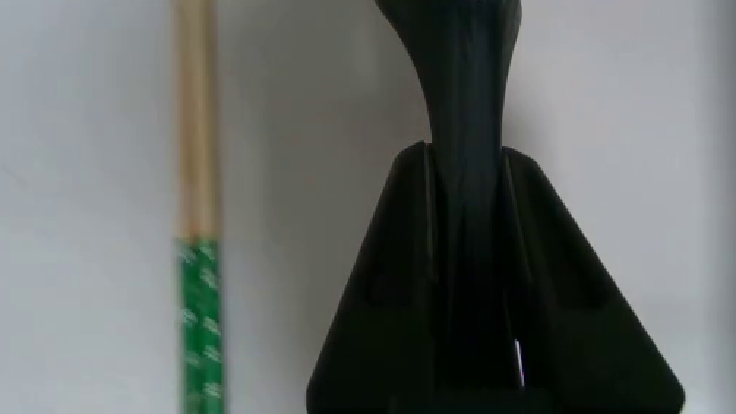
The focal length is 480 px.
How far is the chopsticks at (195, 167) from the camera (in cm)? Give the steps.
True span ≈ 1.5 cm
Edge pixels: (178, 168), (218, 167)
Span in the image = √((218 − 178)² + (168 − 167)²) = 40 px
Depth = focal length × true span ÷ span in the image = 480 × 1.5 ÷ 40 = 18.0 cm
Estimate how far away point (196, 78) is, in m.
0.200
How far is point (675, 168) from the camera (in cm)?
20.9
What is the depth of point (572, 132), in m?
0.207
